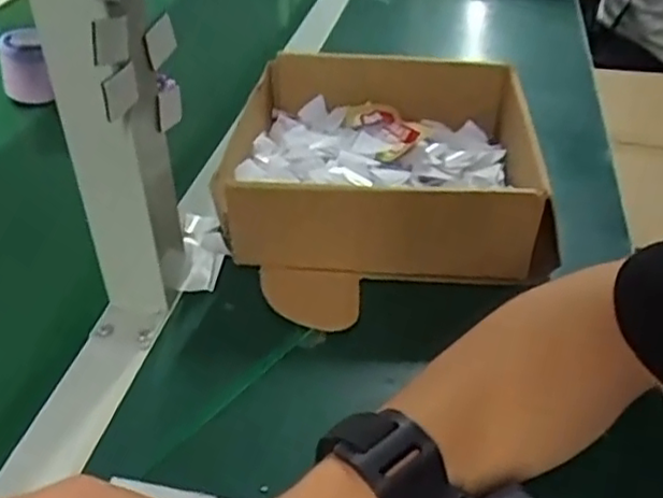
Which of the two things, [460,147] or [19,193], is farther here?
[19,193]

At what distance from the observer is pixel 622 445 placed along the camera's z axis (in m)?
0.344

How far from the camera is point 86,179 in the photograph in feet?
1.290

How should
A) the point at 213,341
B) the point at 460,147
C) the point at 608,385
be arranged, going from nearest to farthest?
the point at 608,385
the point at 213,341
the point at 460,147

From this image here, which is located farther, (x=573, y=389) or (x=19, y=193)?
(x=19, y=193)

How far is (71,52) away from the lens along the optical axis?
33.9 cm

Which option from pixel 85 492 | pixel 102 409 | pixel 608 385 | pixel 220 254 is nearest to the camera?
pixel 85 492

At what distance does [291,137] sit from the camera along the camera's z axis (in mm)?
559

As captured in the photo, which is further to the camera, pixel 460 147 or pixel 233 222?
pixel 460 147

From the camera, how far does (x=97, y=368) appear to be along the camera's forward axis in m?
0.411

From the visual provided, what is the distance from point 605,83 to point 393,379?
26.75 inches

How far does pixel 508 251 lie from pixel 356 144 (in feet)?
0.527

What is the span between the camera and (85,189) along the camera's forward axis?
39.8 cm

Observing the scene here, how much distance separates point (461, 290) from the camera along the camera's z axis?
467 millimetres

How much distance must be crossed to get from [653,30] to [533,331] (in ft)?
3.122

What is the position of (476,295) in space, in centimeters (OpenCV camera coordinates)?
(9.7, 3.1, 46.7)

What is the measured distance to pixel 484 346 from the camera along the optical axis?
1.178 ft

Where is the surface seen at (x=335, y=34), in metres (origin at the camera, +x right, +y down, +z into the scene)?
(0.006, -0.322, 1.050)

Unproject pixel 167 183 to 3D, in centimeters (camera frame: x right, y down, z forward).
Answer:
(-10.1, -4.0, 42.8)

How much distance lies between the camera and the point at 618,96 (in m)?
0.940

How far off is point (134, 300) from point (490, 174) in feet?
0.908

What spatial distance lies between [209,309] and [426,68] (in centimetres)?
28.9

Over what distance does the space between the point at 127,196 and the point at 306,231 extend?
0.378 feet
